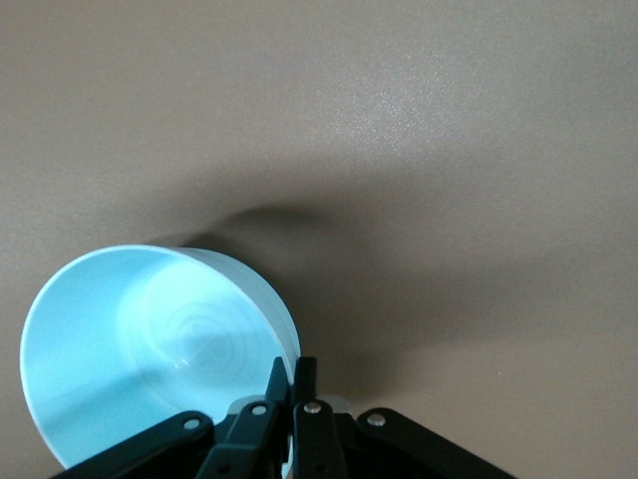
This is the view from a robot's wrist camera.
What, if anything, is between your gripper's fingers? My fingers appear to be pinching the side of a light blue cup.
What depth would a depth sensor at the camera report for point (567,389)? 18.3 centimetres
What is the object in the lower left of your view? A light blue cup
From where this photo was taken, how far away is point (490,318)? 18.0 centimetres
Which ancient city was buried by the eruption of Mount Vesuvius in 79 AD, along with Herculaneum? Pompeii was buried by that eruption along with Herculaneum.
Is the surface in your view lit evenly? No, there is a brighter patch towards the upper right and a dark, soft shadow near the middle.
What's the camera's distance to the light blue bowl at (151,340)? 18.6 centimetres
